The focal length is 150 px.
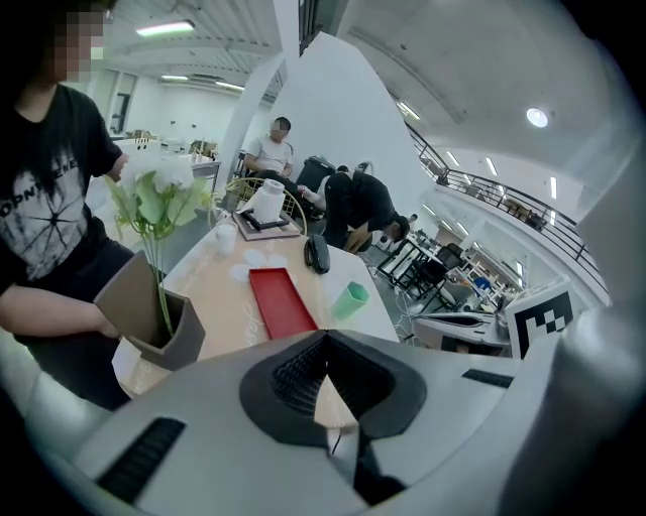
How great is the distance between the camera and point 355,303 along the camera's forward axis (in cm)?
34.8

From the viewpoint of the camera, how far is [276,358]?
6.8 centimetres

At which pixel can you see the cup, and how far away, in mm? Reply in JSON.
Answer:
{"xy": [351, 299], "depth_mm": 347}

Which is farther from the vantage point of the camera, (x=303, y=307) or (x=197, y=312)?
(x=303, y=307)

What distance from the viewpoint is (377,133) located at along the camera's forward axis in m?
2.590

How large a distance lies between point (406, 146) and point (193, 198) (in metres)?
4.197

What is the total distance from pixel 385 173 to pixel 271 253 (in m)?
3.639

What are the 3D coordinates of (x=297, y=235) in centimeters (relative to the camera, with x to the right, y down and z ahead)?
(-11.1, -8.8, 61.7)

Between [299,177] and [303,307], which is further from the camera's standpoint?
[299,177]

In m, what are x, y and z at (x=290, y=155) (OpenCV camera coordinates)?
(-0.431, -1.290, 1.706)

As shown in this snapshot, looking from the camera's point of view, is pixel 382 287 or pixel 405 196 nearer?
pixel 382 287

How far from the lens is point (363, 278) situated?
60.2 cm

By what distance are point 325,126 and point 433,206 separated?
4227 millimetres

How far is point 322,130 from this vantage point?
2414mm

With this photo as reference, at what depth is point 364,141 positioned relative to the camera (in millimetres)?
2662

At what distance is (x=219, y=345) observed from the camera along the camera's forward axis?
0.675ft

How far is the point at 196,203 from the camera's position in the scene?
0.156 meters

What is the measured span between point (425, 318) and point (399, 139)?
4.033 meters

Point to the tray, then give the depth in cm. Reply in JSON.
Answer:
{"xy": [283, 301], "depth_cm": 34.2}
